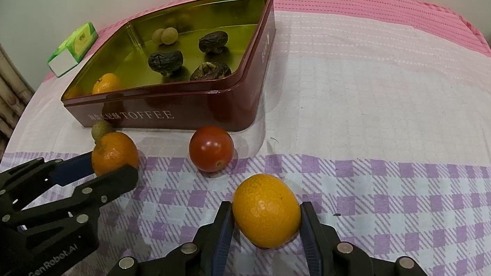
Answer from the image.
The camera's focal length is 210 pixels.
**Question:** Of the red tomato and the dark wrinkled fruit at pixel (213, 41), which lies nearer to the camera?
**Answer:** The red tomato

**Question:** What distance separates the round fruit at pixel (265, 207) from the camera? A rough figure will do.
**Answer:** 4 inches

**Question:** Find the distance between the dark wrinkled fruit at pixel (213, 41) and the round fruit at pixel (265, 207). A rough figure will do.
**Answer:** 7 inches

